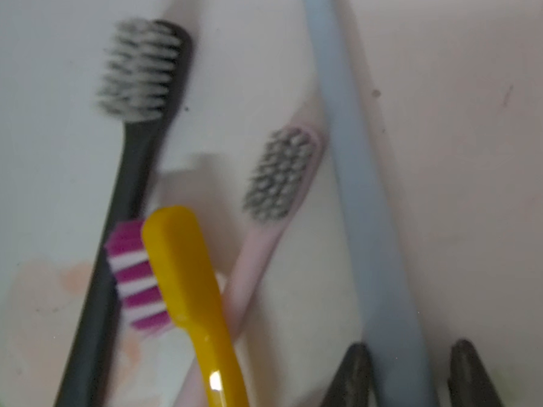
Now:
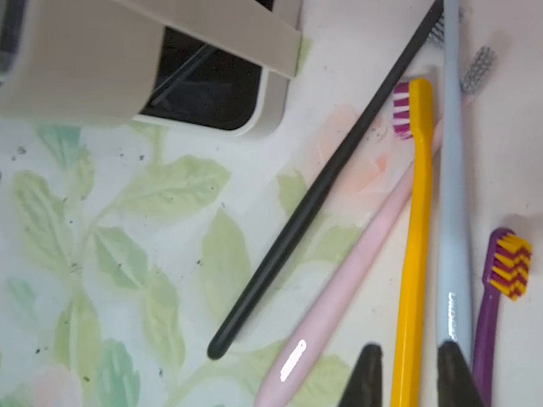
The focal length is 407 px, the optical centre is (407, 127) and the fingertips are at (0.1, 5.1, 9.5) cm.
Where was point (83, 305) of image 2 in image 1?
out of view
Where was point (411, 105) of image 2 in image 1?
[158, 270]
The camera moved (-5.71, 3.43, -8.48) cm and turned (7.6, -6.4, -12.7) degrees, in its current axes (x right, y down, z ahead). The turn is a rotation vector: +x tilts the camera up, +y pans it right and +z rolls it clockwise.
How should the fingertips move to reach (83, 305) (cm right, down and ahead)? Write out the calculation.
Same point in image 1: out of view, so can't triangulate
Depth by eye ≈ 20.7 cm
Right of the camera ≈ -16.5 cm
Down from the camera ≈ 8.4 cm
Offset = (right, down, depth) - fingertips = (-16.5, 8.4, 20.7) - (0.1, 5.1, 9.5) = (-16.6, 3.3, 11.2) cm
Is that point where the fingertips would close? no
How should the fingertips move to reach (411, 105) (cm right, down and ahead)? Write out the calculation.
Same point in image 1: (158, 270)
Lens distortion: small
With the camera's turn undone = (158, 270) rotated by (-7.6, 6.4, 12.7) degrees = (177, 268)
Disparity in x = 177 - 411 = -234 px
Pixels from centre = 177 - 407 = -230 px
Depth = (focal length · move right - pixels from centre · move ahead) / disparity = (407 · (-5.71) - (-230) · (-8.48)) / (-234) = (-2323.97 - 1950.4) / (-234) = -4274.37 / (-234) = 18.3 cm
Right of the camera = (x - centre x) · depth / focal length = (411 - 407) · 18.3 / 407 = 0.2 cm
Down from the camera = (y - centre y) · depth / focal length = (105 - 127) · 18.3 / 407 = -1.0 cm
Offset = (right, down, depth) - fingertips = (0.2, -1.0, 18.3) - (0.1, 5.1, 9.5) = (0.1, -6.1, 8.8) cm
Is that point where the fingertips would close? no
